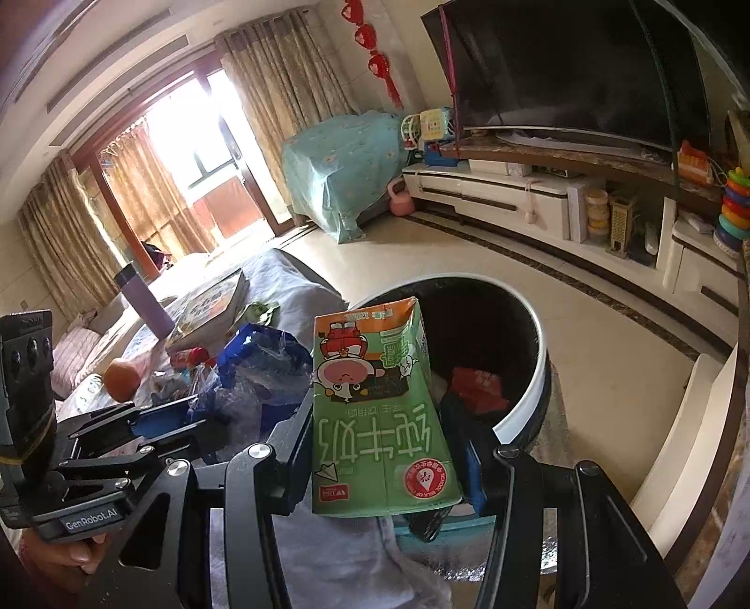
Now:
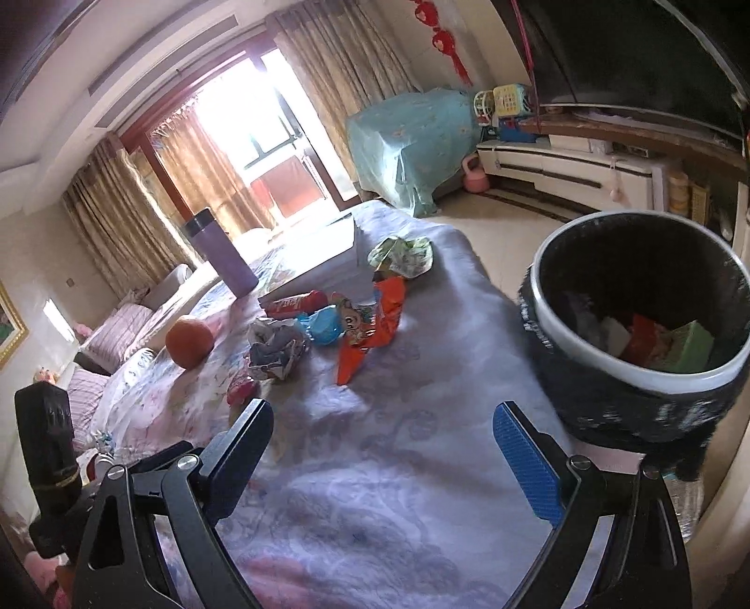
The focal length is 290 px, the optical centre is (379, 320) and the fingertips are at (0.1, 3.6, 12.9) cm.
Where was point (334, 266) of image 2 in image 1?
[219, 322]
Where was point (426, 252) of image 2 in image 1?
[268, 320]
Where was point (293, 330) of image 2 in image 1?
[178, 382]
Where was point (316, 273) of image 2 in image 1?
[206, 329]
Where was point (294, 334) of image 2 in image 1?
[179, 385]
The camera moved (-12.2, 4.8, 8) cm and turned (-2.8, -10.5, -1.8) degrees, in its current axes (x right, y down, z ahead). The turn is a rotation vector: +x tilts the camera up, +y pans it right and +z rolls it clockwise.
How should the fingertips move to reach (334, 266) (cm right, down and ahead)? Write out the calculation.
Same point in image 1: (219, 322)
Lens distortion: too large to triangulate
Depth by eye ≈ 36.1 cm
Right of the camera ≈ -5.7 cm
Down from the camera ≈ -6.9 cm
Offset = (right, down, depth) − fingertips = (-5.7, -6.9, 36.1) − (0.1, 3.6, 12.9) = (-5.8, -10.5, 23.2) cm
Is that point where the fingertips would close? no
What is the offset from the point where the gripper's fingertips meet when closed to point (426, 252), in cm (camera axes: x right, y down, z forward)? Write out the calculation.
Same point in image 1: (268, 320)
Lens distortion: too large to triangulate
Depth by eye ≈ 28.5 cm
Right of the camera ≈ 4.7 cm
Down from the camera ≈ -6.9 cm
Offset = (right, down, depth) − fingertips = (4.7, -6.9, 28.5) − (0.1, 3.6, 12.9) = (4.6, -10.5, 15.6) cm
Is that point where the fingertips would close? no
